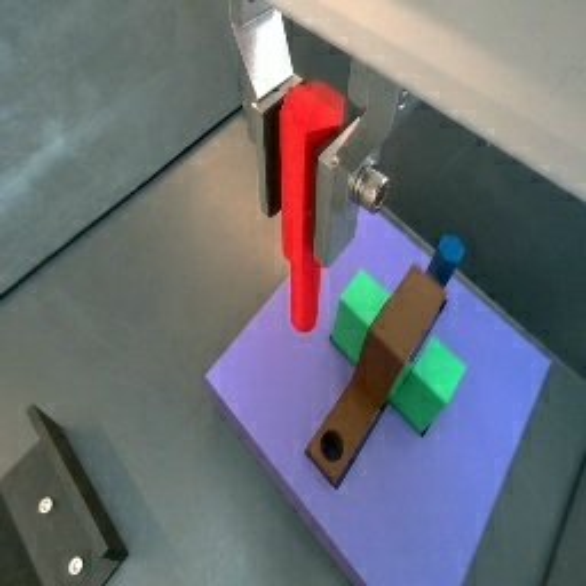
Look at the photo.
* **deeper of point [461, 133] and point [154, 523]:** point [461, 133]
* **camera depth of point [65, 566]:** 29cm
* **closer to viewer point [65, 351] vs point [108, 202]:** point [65, 351]
* **straight-line distance point [65, 566] to point [461, 133]:** 49cm
